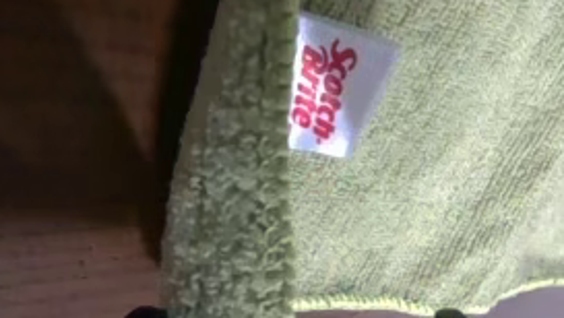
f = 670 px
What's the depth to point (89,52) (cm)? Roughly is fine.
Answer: 9 centimetres.
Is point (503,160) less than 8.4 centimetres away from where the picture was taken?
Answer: No.
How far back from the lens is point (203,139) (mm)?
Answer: 85 millimetres.
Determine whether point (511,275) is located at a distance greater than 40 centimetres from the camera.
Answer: No.
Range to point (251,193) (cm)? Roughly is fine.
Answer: 8 centimetres.
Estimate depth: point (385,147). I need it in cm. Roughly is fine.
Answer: 14 centimetres.
